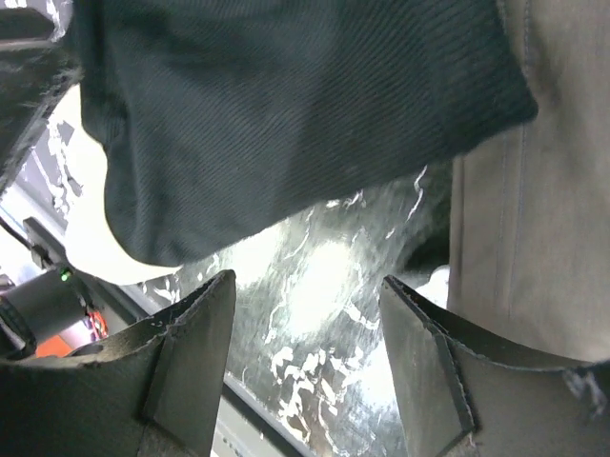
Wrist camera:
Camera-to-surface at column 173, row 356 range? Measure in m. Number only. 0.082
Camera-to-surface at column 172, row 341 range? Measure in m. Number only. 0.082
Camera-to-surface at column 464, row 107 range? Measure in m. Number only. 0.101
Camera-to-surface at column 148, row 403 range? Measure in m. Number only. 0.070
